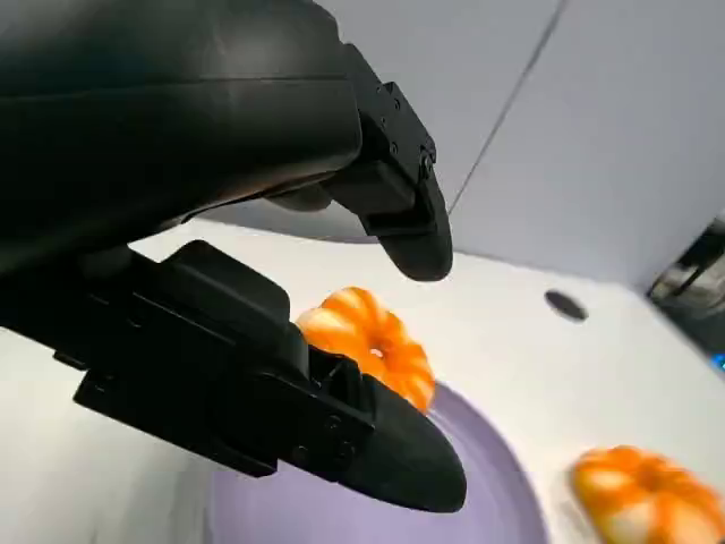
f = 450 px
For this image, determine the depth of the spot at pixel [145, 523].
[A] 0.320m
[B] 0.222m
B
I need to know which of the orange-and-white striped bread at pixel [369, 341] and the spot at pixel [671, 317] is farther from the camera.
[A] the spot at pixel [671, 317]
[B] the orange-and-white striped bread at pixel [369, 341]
A
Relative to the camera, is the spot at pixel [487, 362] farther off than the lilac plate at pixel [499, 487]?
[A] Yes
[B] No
A
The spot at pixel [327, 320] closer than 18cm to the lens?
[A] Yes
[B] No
B
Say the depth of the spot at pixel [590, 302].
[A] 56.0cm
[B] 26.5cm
A
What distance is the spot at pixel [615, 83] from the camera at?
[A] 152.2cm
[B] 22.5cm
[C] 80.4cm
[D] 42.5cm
D
